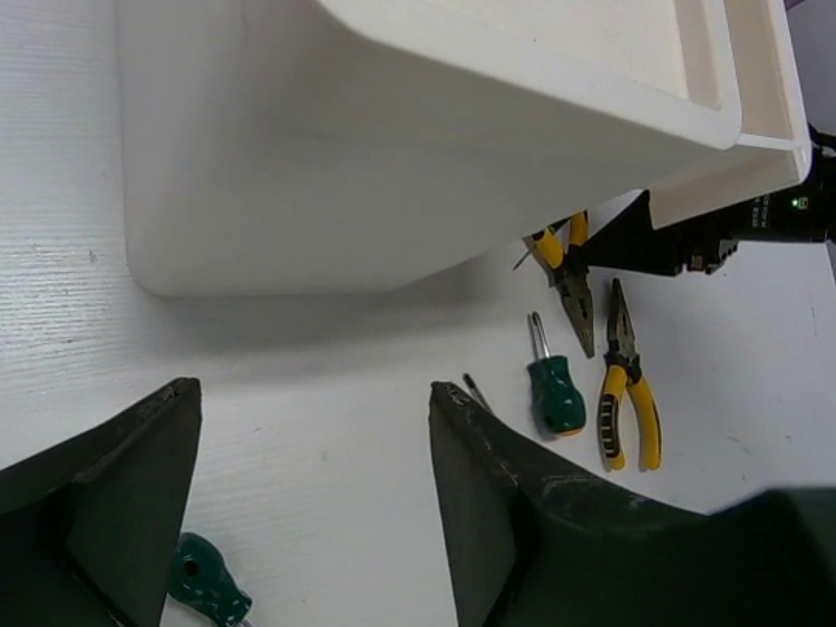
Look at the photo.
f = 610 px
What's the sideways correction so the jaws line up with the stubby green-handled screwdriver @ [203, 586]?
a) left by 6.6 centimetres b) right by 6.6 centimetres
a) left by 6.6 centimetres
What's the sideways correction so the jaws line up with the green handle @ [560, 411]?
a) right by 17.3 centimetres b) left by 17.3 centimetres
a) right by 17.3 centimetres
Say the depth of the stubby green-handled screwdriver @ [203, 586].
a) 53.2 centimetres b) 33.0 centimetres
b) 33.0 centimetres
